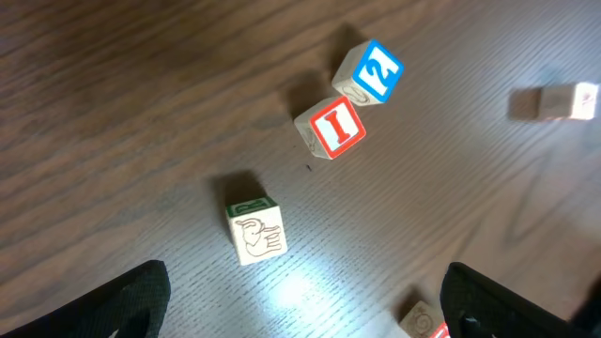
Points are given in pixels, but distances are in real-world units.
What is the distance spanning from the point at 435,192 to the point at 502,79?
0.394ft

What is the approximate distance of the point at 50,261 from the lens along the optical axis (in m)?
0.17

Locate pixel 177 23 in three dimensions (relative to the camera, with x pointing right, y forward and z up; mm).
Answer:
(-73, 177, 86)

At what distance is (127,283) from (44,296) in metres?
0.15

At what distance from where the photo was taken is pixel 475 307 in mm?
77

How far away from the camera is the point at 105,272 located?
0.18m

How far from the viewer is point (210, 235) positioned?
199mm

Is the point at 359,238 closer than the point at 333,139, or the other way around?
the point at 333,139

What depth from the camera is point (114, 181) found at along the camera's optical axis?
0.18 m

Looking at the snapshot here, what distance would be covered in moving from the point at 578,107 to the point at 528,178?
0.07m

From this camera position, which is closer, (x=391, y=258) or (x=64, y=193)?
(x=64, y=193)

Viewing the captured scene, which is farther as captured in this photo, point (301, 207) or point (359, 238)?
point (359, 238)

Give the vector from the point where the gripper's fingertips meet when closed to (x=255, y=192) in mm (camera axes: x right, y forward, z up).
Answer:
(-30, 110, 18)

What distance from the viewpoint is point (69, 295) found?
17.5 centimetres

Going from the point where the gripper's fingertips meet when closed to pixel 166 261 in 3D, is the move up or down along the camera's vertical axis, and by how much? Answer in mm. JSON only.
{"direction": "down", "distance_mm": 24}

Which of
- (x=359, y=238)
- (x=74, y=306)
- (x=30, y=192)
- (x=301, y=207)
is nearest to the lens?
(x=74, y=306)

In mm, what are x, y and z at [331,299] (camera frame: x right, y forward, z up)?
(22, 237, -101)

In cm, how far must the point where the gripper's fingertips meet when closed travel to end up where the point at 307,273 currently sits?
13.9

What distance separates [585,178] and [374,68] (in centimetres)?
30.7

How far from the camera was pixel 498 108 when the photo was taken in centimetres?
27.2

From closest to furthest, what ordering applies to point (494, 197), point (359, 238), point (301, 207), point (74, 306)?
point (74, 306), point (301, 207), point (359, 238), point (494, 197)

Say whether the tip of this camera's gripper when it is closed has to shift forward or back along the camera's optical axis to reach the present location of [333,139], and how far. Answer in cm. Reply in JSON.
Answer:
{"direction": "forward", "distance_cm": 9.2}

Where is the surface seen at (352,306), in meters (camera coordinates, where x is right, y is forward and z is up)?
(0.040, 0.244, -0.110)

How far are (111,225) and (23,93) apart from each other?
0.08 meters

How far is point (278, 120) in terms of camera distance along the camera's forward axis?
0.20 meters

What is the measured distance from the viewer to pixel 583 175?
12.89 inches
